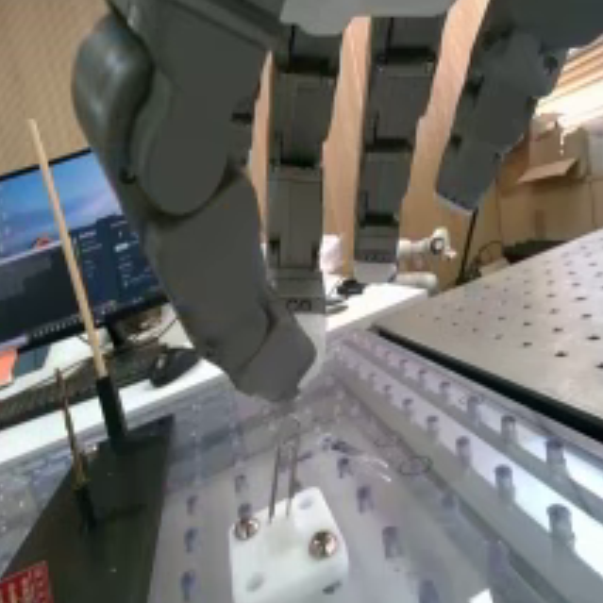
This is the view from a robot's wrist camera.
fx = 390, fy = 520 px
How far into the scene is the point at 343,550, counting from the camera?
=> 13.0 centimeters
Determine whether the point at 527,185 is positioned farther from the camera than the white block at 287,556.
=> yes
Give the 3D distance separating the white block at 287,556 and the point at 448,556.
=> 5.4 centimeters
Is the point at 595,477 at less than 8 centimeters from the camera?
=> no
